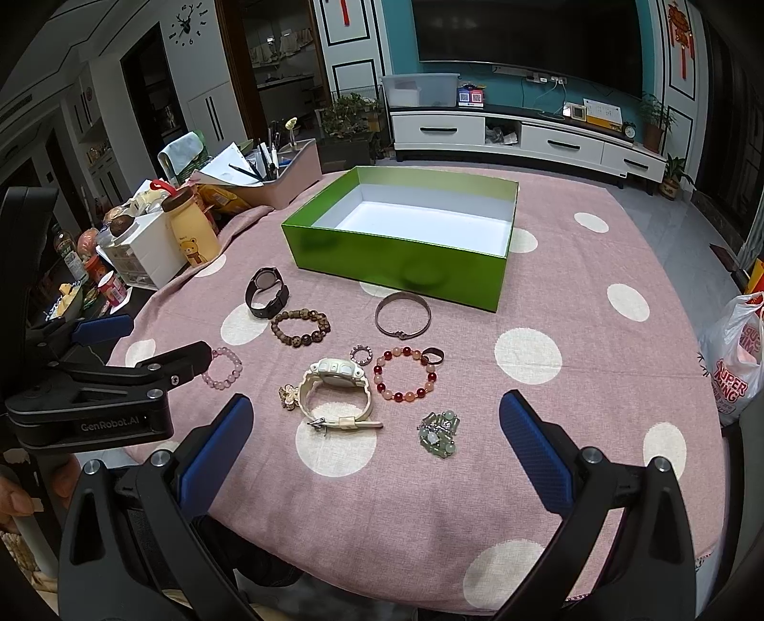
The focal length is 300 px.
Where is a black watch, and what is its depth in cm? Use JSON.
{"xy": [266, 277], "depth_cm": 37.6}
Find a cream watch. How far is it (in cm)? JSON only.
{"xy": [343, 374], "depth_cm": 23.7}
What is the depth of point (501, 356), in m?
0.268
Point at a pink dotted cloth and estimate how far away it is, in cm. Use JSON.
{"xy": [590, 330], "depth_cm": 26.6}
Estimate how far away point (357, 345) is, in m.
0.296
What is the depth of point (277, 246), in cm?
46.0
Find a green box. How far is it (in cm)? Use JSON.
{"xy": [433, 233], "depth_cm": 42.0}
